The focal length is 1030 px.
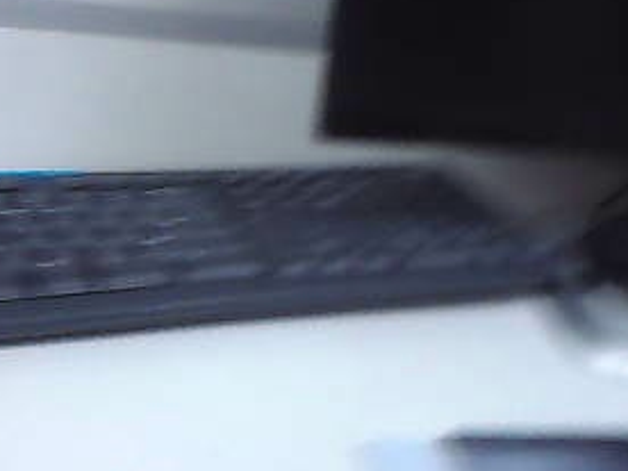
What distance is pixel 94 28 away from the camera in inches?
23.28

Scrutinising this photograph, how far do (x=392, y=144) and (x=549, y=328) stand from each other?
0.385ft

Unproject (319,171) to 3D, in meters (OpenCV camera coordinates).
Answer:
(0.003, -0.035, 0.562)

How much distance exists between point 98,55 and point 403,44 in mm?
230

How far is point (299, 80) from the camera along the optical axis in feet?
2.016

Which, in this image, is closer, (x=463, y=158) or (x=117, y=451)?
(x=117, y=451)

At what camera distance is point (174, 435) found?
374mm

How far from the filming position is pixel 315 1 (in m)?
0.613

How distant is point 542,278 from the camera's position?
1.611 ft

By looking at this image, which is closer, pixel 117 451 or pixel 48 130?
pixel 117 451

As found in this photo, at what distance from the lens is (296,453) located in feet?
1.221

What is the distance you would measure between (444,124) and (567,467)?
0.151 m

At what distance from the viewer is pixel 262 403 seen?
0.398 meters

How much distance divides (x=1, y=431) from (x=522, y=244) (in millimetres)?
259

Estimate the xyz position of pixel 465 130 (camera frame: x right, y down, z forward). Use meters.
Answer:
(0.066, -0.046, 0.445)

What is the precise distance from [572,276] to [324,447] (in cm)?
19.8

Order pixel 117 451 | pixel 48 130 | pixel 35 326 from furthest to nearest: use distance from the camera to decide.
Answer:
pixel 48 130
pixel 35 326
pixel 117 451

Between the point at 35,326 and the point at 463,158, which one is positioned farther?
the point at 463,158

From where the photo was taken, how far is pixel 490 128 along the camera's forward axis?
446 mm

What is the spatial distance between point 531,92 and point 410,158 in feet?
0.557

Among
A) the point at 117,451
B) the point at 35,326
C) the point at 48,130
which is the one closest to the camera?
the point at 117,451

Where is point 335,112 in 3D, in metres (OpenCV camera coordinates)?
(0.009, -0.052, 0.437)

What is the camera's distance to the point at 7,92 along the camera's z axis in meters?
0.584
